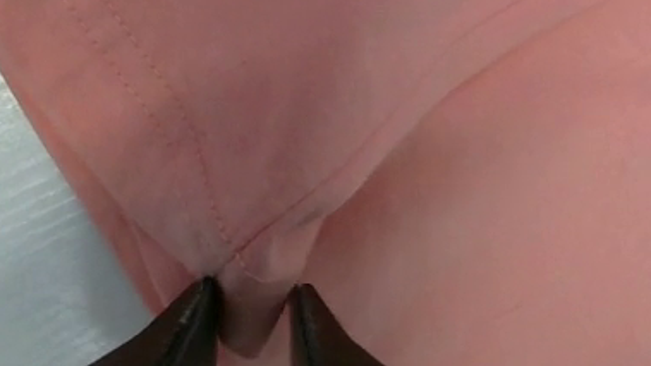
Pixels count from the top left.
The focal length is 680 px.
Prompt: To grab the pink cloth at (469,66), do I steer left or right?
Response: right

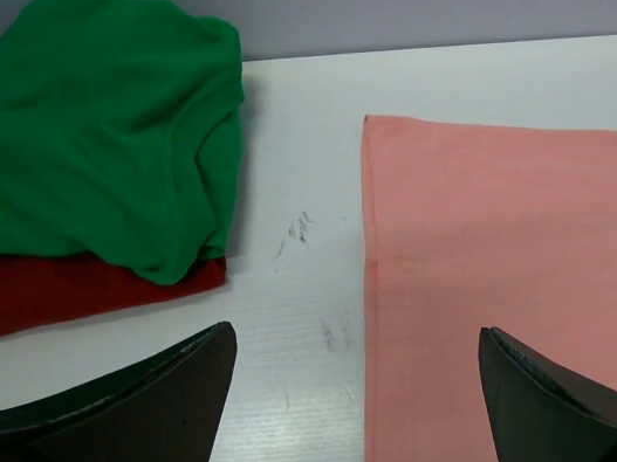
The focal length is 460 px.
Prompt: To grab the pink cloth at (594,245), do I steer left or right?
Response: right

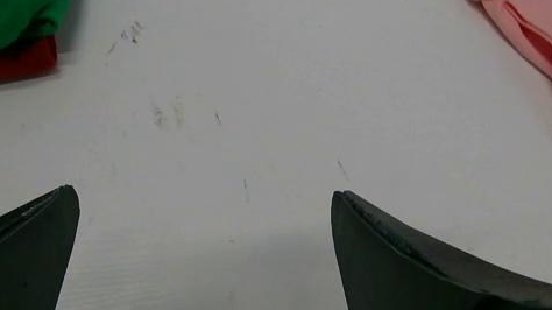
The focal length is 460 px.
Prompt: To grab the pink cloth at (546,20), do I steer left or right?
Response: right

